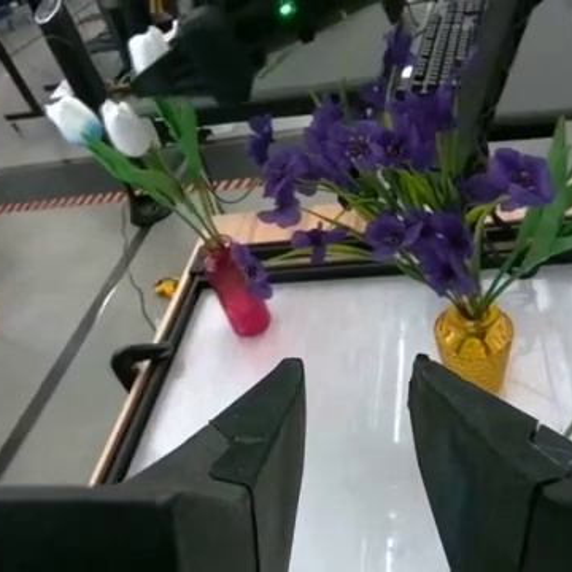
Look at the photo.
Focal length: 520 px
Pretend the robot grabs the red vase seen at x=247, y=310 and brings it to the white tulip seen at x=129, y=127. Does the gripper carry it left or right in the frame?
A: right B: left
B
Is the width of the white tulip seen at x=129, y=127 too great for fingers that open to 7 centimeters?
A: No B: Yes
A
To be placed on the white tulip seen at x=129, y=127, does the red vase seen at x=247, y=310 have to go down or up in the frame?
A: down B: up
B
